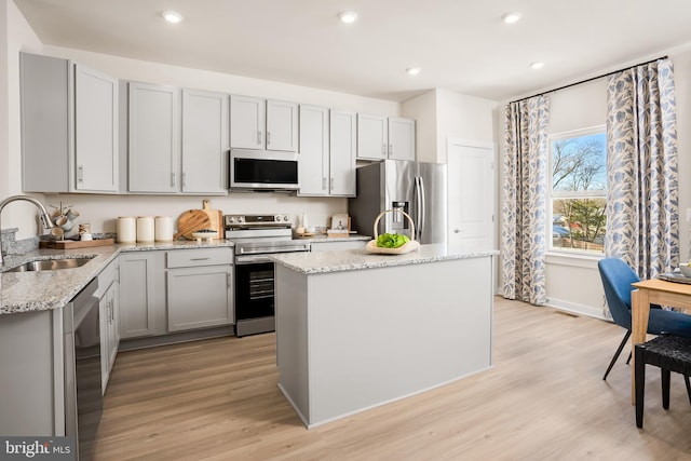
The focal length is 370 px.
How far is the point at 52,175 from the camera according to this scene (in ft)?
9.55

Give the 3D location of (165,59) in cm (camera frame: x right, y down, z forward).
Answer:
(-181, -172, 368)

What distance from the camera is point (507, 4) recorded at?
2.70 metres

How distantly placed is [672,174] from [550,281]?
1735mm

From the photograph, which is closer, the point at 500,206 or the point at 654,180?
the point at 654,180

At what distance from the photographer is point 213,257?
11.3 feet

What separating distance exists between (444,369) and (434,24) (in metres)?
2.67

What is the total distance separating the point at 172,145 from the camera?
11.7 ft

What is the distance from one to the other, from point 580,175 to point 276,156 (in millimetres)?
3566

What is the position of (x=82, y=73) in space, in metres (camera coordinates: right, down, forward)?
(-2.16, -1.29, 3.01)

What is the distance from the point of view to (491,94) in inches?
188

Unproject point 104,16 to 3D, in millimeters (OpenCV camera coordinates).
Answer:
(-1868, -1655, 2836)

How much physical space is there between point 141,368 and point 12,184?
1627 millimetres

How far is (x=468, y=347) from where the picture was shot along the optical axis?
2.61m

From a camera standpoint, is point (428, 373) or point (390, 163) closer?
point (428, 373)

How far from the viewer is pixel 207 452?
1.81 m

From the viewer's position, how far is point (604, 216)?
13.6ft

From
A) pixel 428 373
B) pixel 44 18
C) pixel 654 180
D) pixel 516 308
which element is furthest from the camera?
pixel 516 308

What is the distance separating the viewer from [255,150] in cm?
388

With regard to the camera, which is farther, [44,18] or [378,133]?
[378,133]

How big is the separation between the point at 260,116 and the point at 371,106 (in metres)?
1.66

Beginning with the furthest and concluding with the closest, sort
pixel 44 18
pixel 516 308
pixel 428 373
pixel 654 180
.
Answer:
pixel 516 308 > pixel 654 180 > pixel 44 18 > pixel 428 373

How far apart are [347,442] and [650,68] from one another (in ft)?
13.9
